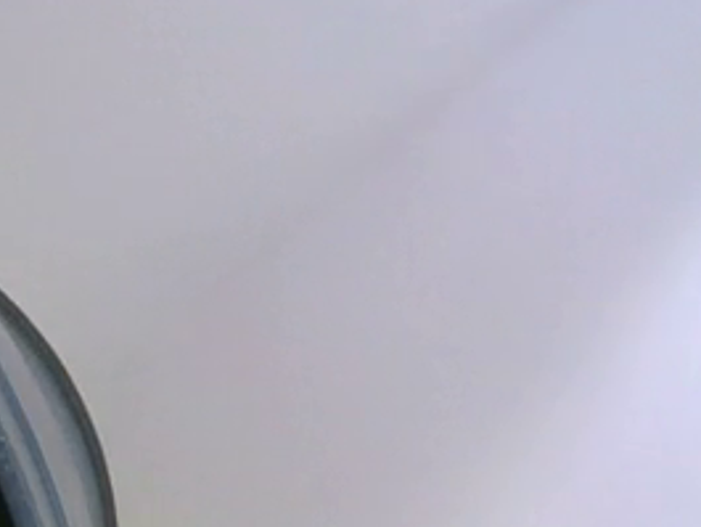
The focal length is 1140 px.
what's the real distance the point at <205, 305> to the point at <649, 337>
Measure in centimeters. Roughly is fine. -> 34 cm.
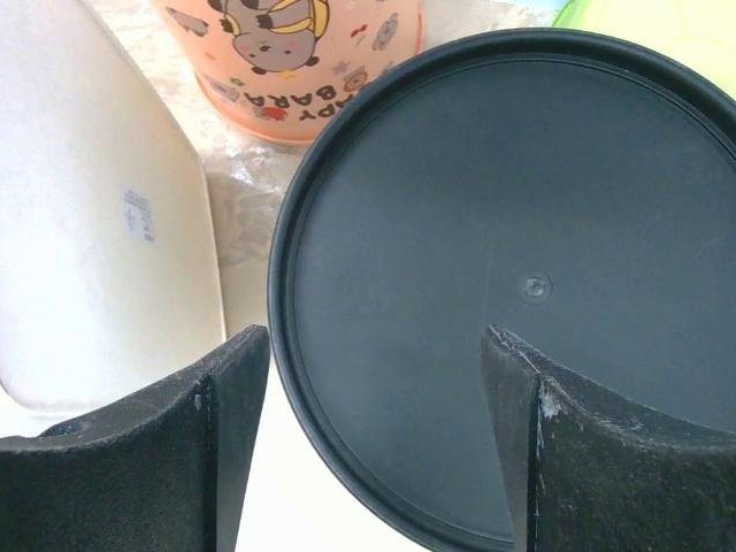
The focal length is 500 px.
what's the real distance the point at <429, 25> to the point at <344, 392>
Measure in centimeters. Roughly is fine. -> 44 cm.
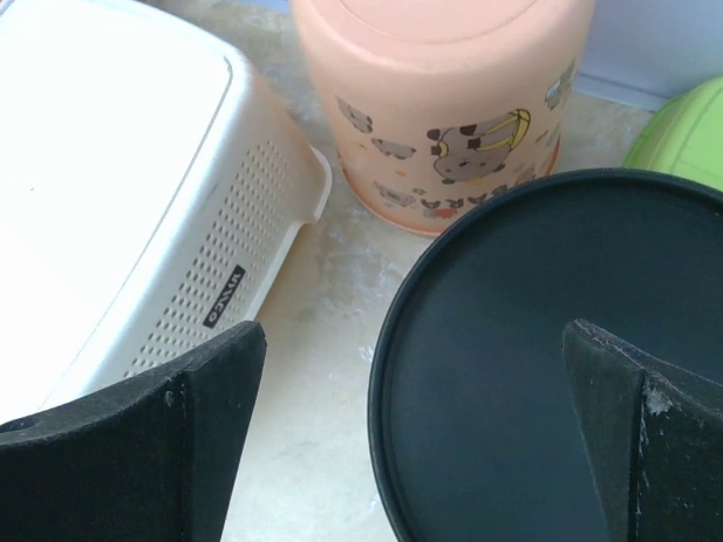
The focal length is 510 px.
what's the real distance the point at <491, 404> to the point at <687, 49>
Measure in centimeters. Roughly is fine. -> 44 cm.
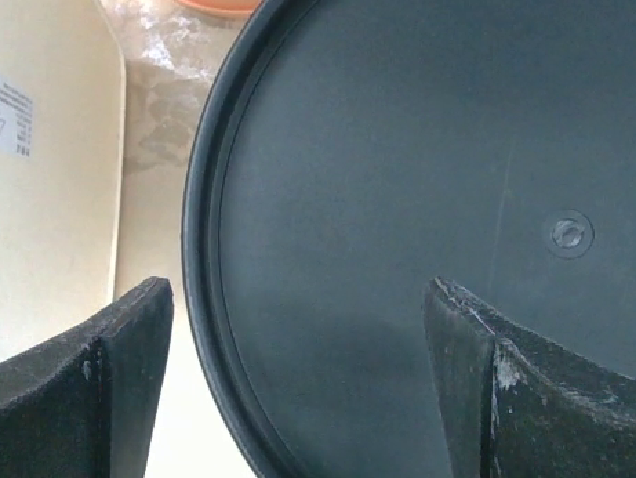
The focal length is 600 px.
what's the real distance the point at <472, 274> to the point at <72, 191>
Measure in centimeters. Roughly is fine. -> 25 cm.
